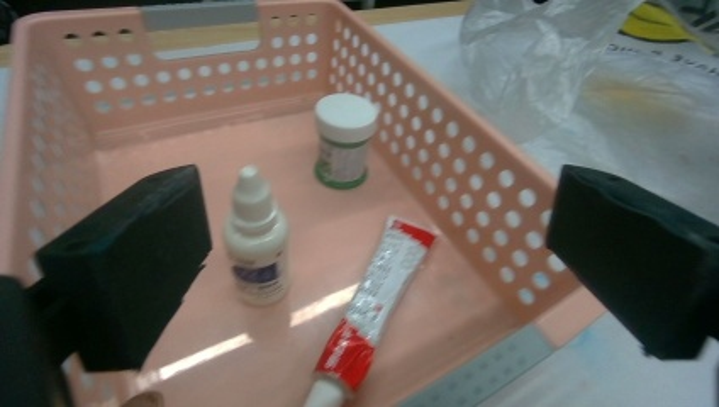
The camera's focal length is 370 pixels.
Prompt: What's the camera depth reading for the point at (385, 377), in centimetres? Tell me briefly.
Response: Close to 18.1 cm.

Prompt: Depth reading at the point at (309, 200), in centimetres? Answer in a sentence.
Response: It's about 25.5 cm away.

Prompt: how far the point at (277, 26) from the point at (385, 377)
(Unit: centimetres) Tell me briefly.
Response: About 26.3 cm.

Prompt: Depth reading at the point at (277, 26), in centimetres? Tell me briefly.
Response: Estimated at 29.0 cm.

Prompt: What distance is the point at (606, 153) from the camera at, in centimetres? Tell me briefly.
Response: About 33.0 cm.

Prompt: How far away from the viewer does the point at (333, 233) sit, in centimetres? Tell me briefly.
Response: Approximately 23.9 cm.

